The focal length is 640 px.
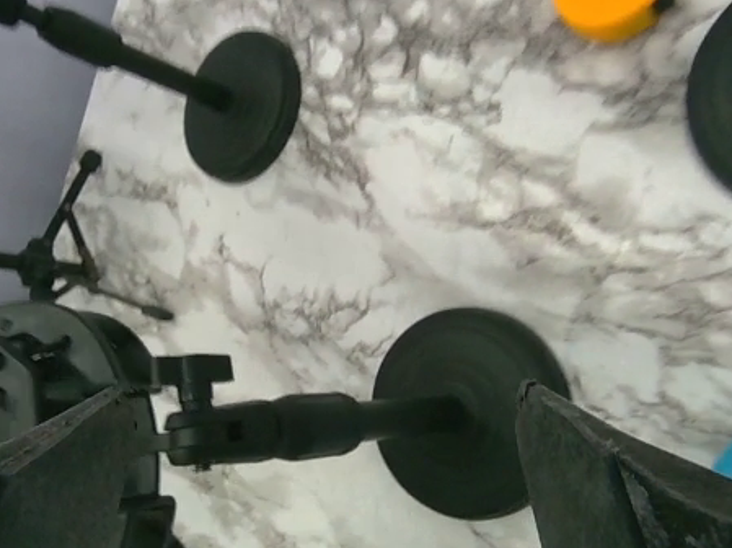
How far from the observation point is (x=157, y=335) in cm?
50.5

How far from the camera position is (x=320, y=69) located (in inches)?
17.03

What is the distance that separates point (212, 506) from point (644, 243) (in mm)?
332

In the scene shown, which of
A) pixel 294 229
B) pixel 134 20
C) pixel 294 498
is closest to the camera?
pixel 294 498

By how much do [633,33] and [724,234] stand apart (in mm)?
104

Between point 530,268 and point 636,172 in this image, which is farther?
point 530,268

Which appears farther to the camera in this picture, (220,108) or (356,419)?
(220,108)

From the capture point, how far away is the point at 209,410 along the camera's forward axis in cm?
20.2

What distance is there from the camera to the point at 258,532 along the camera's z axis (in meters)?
0.415

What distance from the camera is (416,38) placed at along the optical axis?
0.388 metres

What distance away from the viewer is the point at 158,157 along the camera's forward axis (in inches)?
20.90

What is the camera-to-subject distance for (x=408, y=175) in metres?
0.380

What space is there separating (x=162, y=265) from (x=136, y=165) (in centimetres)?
9.9

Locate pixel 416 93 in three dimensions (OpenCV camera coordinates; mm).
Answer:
(29, -105, 383)

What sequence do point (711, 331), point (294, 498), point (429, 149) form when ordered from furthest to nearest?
1. point (294, 498)
2. point (429, 149)
3. point (711, 331)

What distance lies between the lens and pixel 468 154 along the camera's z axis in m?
0.357

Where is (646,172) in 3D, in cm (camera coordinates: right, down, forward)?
(12.9, -4.7, 30.0)

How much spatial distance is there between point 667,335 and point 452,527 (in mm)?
147

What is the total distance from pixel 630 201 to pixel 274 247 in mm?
230

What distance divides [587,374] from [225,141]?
0.293 meters

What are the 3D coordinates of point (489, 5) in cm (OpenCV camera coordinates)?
(6.8, -14.6, 36.1)

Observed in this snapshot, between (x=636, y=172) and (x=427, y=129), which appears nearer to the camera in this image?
(x=636, y=172)

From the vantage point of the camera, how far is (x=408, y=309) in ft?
1.206
